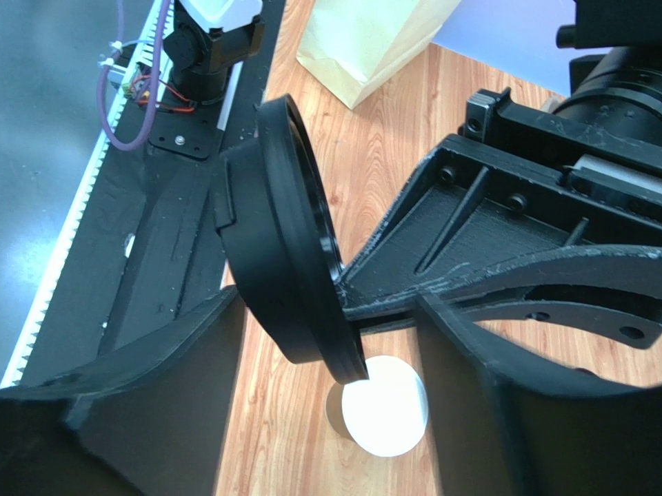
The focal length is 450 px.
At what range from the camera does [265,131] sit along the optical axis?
123 mm

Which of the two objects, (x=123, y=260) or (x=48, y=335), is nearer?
(x=48, y=335)

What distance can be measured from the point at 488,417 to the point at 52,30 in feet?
2.09

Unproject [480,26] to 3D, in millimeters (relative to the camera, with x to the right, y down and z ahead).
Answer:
(255, -378, 754)

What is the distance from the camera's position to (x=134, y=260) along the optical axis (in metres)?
0.46

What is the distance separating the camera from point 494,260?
0.16 m

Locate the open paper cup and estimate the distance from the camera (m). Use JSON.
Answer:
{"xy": [389, 404], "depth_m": 0.418}

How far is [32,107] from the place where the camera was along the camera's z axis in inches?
18.90

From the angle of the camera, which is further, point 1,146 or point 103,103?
point 103,103

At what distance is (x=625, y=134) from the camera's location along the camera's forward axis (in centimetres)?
16.7

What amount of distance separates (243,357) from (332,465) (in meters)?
0.15

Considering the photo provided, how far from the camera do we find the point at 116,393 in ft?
0.21

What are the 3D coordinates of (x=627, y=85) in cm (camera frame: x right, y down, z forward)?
(12.2, -6.7, 18.2)

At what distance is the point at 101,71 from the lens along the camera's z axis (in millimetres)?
521

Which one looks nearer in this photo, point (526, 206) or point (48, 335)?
point (526, 206)

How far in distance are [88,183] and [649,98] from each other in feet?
1.60

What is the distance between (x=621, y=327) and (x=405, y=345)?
0.39 m

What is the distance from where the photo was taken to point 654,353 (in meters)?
0.68
